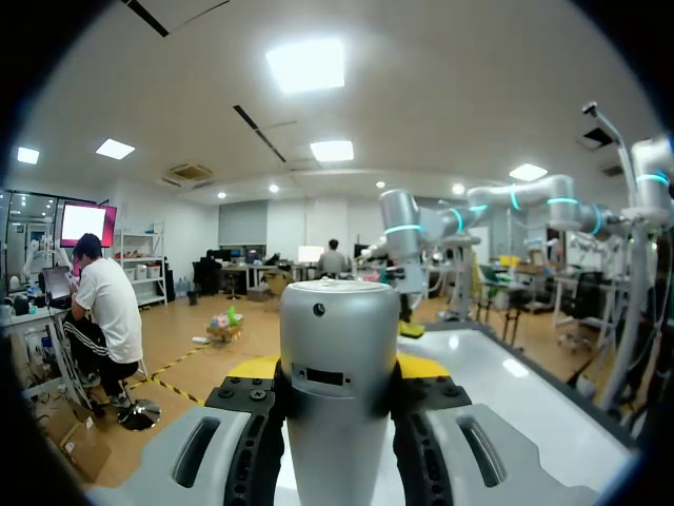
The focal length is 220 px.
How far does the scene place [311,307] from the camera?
0.075m

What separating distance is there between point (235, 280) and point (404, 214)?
5241mm

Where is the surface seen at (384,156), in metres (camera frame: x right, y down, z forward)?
(0.697, -1.717, 3.347)

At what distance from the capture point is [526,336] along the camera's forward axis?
2012 mm

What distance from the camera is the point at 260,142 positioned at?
2715 mm

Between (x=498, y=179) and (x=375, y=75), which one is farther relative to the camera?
(x=498, y=179)

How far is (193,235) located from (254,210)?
1.741 meters

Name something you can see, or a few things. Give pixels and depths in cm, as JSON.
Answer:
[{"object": "probe", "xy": [337, 370], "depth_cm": 7.3}]

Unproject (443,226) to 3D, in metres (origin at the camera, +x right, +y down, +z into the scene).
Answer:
(0.329, -0.113, 0.667)

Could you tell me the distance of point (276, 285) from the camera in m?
3.742

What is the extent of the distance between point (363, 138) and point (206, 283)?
15.305 ft

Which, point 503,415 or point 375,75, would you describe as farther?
point 375,75

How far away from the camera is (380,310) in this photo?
0.257 ft

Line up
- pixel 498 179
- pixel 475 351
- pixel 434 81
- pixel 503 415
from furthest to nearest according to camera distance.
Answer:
pixel 498 179
pixel 434 81
pixel 475 351
pixel 503 415

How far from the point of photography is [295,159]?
3444 mm

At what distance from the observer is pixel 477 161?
3049 mm

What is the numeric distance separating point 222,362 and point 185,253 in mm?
3903

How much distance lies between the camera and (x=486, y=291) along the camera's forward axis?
299.2 centimetres
